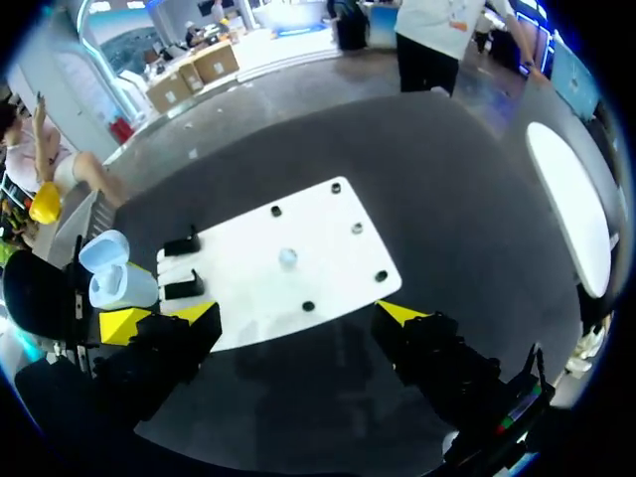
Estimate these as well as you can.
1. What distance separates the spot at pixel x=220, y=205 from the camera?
28.8 centimetres
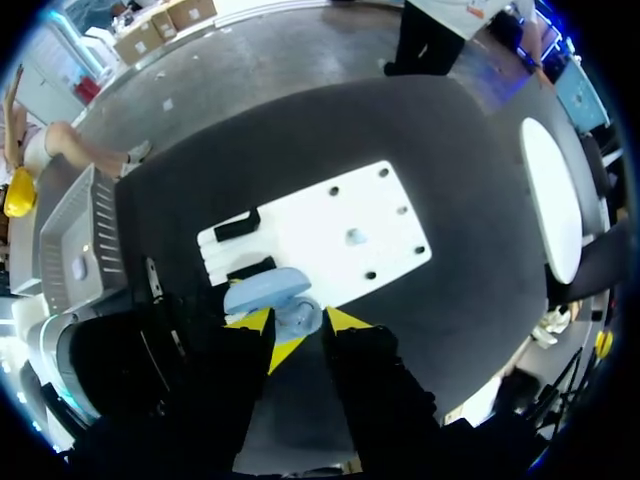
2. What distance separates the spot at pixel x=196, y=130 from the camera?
112.3 centimetres
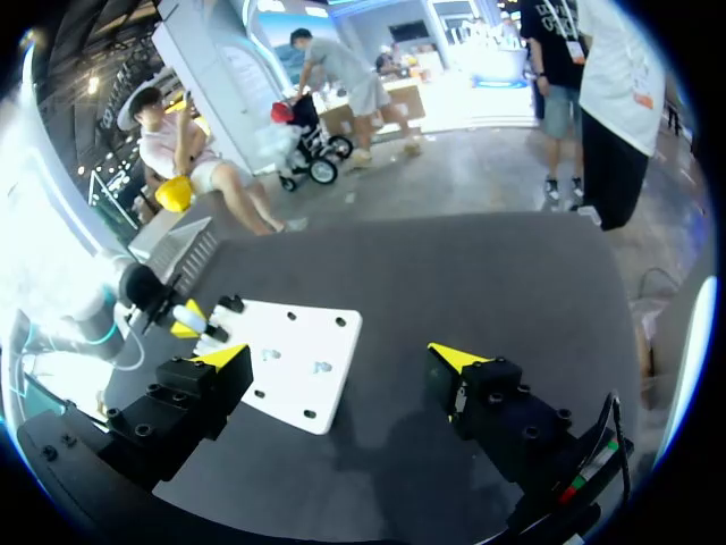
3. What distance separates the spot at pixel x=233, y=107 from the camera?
257.6 centimetres
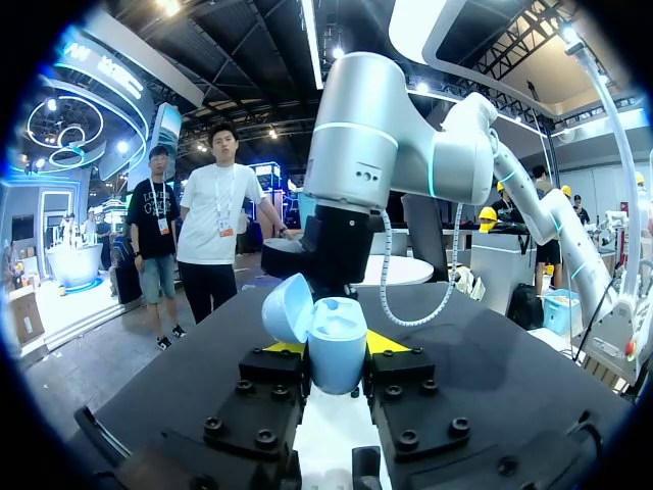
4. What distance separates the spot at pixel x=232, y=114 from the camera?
507.2 centimetres
